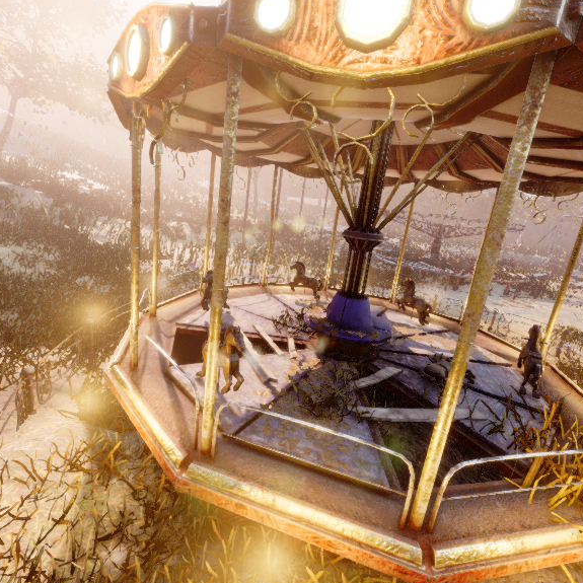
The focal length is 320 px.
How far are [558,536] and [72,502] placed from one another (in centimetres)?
453

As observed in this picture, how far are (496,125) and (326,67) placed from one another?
2.11 metres

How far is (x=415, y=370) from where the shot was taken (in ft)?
19.0

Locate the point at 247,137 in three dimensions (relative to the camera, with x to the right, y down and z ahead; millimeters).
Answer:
(-728, -2545, 5251)

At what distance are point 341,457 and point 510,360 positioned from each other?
196 inches

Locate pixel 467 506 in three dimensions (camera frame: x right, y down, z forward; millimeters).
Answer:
(1577, 1927, 3044)

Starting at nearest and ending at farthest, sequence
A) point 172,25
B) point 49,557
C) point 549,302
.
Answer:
point 172,25 → point 49,557 → point 549,302

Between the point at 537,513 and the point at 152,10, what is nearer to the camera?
the point at 152,10

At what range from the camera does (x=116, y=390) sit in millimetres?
3942

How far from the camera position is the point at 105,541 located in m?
3.35

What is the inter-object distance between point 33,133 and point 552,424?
195 ft

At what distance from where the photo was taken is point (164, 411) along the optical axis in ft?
12.0

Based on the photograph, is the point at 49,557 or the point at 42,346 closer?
the point at 49,557

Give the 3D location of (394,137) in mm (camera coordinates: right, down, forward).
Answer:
(1977, -2970, 6241)

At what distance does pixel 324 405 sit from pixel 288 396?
493 millimetres

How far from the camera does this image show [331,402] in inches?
169

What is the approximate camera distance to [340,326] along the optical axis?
19.0 feet

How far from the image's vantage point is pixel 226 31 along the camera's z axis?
1.96 m

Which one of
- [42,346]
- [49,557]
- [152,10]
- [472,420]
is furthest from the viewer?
[42,346]

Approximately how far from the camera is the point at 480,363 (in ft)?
21.3

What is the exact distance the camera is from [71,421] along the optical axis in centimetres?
483

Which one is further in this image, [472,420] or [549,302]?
[549,302]

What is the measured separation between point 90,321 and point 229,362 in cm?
430
